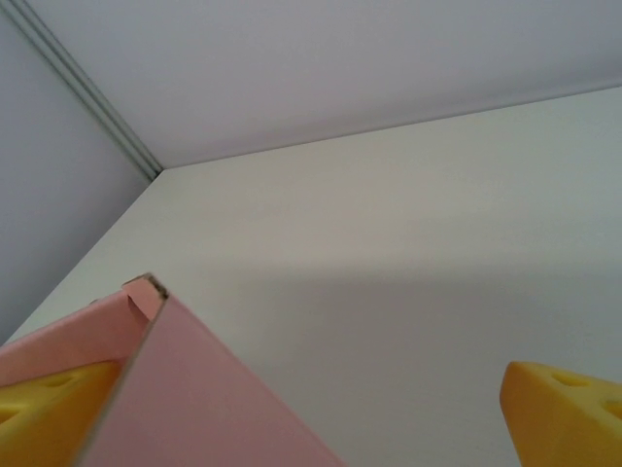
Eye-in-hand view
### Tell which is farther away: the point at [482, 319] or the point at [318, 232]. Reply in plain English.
Ranking the point at [482, 319] and the point at [318, 232] by depth, the farther comes out as the point at [318, 232].

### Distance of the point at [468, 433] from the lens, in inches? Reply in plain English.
From the viewpoint of this photo, the point at [468, 433] is 8.7 in away.

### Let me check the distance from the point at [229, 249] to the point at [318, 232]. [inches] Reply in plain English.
In the real scene, the point at [229, 249] and the point at [318, 232] are separated by 4.8 in, point to point.

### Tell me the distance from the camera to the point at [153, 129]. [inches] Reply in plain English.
Relative to the camera, the point at [153, 129] sits at a depth of 29.4 in.

